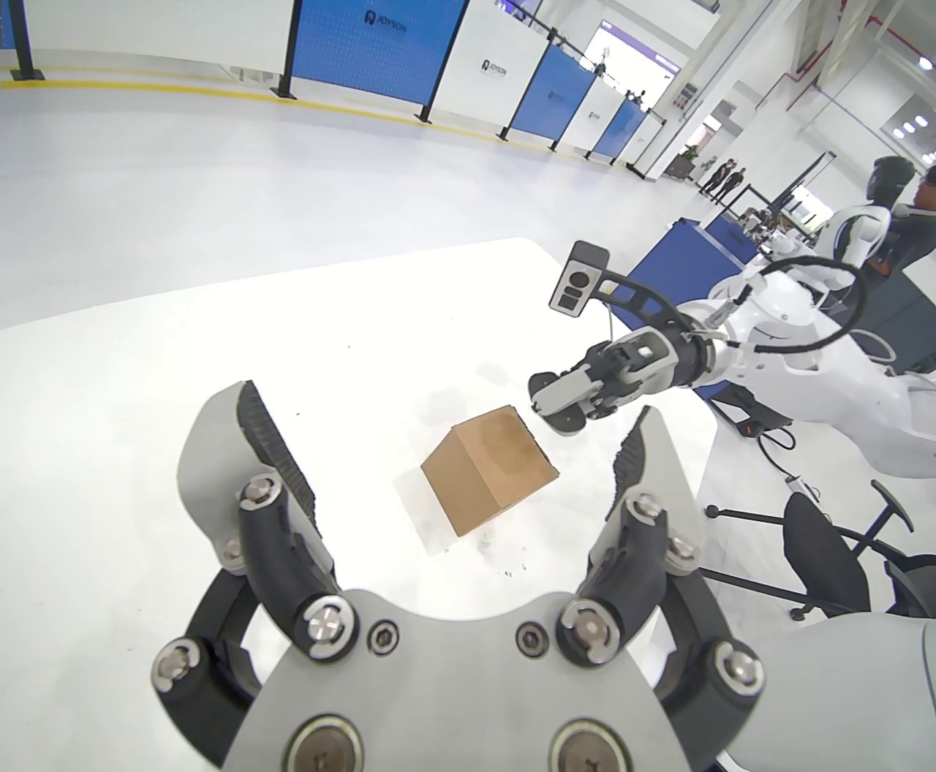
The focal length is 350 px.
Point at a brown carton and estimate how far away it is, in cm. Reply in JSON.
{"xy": [488, 462], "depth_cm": 30.2}
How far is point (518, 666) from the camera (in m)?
0.054
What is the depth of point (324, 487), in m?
0.307
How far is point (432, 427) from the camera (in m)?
0.396
